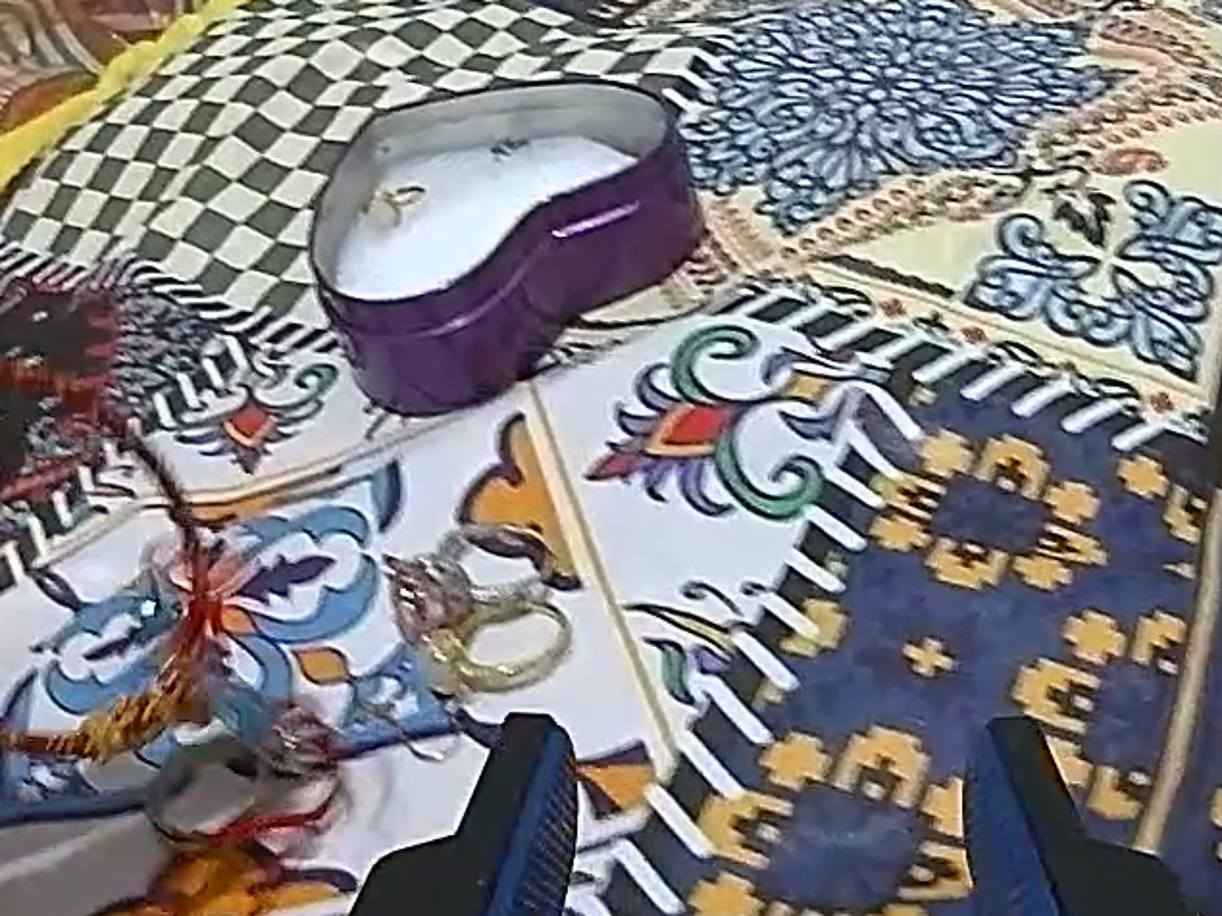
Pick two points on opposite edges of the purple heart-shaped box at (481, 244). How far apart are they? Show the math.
True size ≈ 9.6 cm
Edge pixels: (317, 287), (694, 189)
Size in the image = √((694 − 317)² + (287 − 189)²) = 390 px
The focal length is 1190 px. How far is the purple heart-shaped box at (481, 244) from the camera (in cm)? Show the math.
Distance from the camera = focal length × true size / size in the image = 1190 × 9.6 / 390 = 29.3 cm
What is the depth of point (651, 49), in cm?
36.6
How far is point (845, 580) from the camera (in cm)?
19.3
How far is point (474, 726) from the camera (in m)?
0.180
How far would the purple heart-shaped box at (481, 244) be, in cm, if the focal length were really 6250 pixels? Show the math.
Distance from the camera = focal length × true size / size in the image = 6250 × 9.6 / 390 = 153.8 cm
